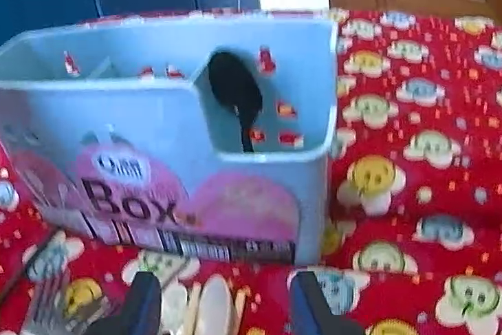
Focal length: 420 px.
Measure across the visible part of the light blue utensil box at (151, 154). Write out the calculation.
Real size ≈ 12.6 cm
Edges: (150, 248), (153, 17)
Size in the image = √((153 − 150)² + (248 − 17)²) = 231 px
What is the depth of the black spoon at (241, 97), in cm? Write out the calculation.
Real size ≈ 2.1 cm
Edges: (222, 108), (259, 88)
Size in the image = √((259 − 222)² + (108 − 88)²) = 42 px
Distance = focal length × real size / size in the image = 420 × 2.1 / 42 = 21.0 cm
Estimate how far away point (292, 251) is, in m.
0.210
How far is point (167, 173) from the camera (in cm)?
18.9
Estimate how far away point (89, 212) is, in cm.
23.2
